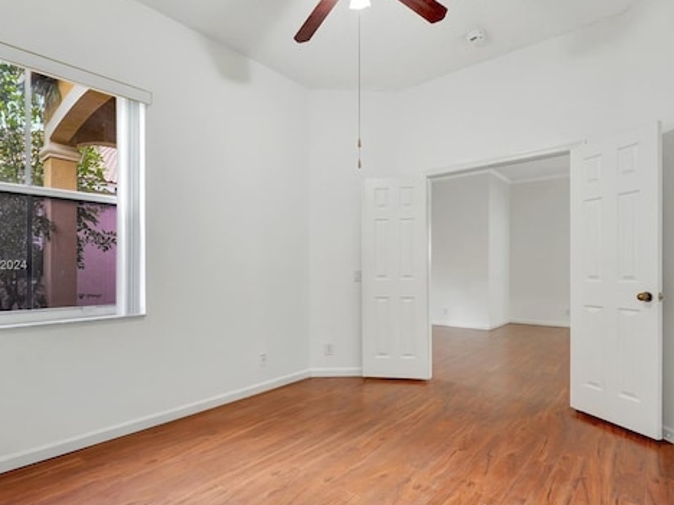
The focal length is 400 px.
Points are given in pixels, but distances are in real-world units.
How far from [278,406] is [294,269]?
4.41 ft

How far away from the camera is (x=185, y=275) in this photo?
3002mm

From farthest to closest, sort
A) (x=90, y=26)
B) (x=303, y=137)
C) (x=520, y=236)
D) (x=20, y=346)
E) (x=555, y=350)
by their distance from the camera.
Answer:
(x=520, y=236)
(x=555, y=350)
(x=303, y=137)
(x=90, y=26)
(x=20, y=346)

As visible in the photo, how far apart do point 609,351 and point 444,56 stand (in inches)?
110

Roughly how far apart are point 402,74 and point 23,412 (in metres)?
4.11

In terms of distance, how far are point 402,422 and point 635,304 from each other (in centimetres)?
179

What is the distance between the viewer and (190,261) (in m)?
3.04

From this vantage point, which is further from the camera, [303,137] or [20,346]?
[303,137]

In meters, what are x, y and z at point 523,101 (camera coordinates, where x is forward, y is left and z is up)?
(3.68, -1.61, 1.32)

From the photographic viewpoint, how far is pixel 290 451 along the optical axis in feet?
7.98

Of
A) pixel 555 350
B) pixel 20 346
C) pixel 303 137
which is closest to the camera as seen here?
pixel 20 346

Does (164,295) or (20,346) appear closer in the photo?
(20,346)

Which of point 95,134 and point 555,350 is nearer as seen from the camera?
point 95,134

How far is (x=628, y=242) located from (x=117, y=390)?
366 cm

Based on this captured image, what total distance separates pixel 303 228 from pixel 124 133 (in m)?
1.89

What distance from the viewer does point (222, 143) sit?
10.9 ft

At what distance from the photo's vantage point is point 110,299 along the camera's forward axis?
2664 mm

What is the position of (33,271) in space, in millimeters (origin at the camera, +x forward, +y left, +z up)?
(2280, 1872, -117)

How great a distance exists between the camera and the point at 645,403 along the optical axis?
2785mm

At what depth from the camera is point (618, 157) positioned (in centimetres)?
300

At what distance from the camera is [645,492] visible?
2.11m

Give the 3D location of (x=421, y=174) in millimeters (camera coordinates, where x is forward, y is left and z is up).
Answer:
(4168, -834, 785)

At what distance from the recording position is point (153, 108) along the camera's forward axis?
9.30 ft
